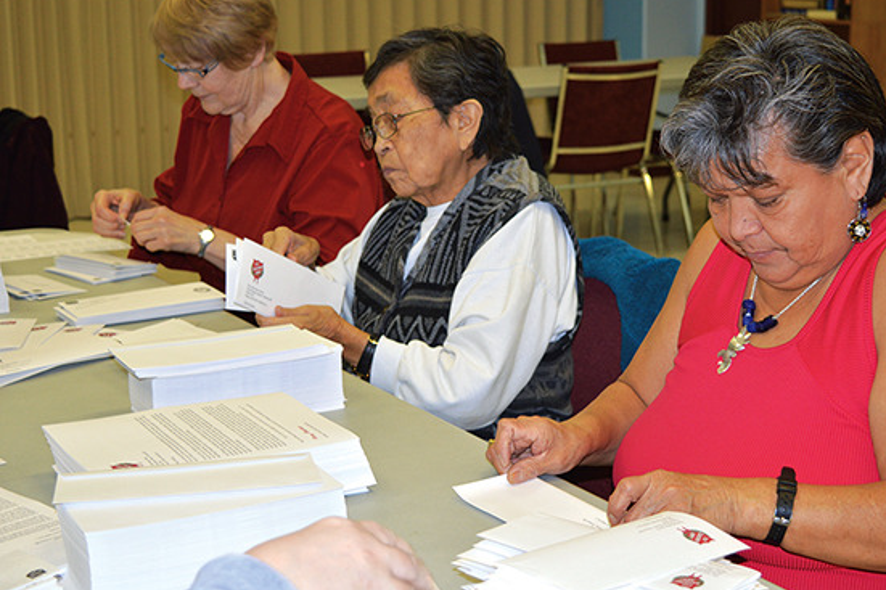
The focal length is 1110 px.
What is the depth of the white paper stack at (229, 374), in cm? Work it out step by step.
Edges: (118, 363), (340, 366)
Real size ≈ 33.3 cm
Size in the image = √((340 - 118)² + (366 - 363)²) = 222 px
Distance = focal length × real size / size in the image = 1110 × 33.3 / 222 = 166.5 cm
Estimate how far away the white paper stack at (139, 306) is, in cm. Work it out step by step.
Edges: (59, 317), (222, 293)
Real size ≈ 34.0 cm
Size in the image = √((222 - 59)² + (317 - 293)²) = 165 px
Distance = focal length × real size / size in the image = 1110 × 34.0 / 165 = 228.7 cm
